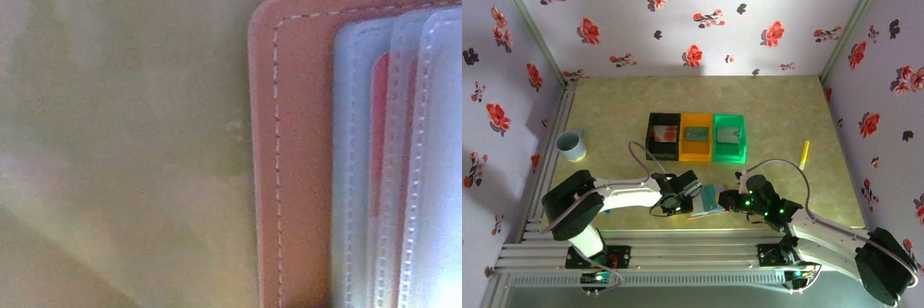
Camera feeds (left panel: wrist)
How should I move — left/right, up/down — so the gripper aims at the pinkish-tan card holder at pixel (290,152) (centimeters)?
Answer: 1.1 cm to the right / 3.9 cm up
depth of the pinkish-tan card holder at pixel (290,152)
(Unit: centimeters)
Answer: approximately 7.1 cm
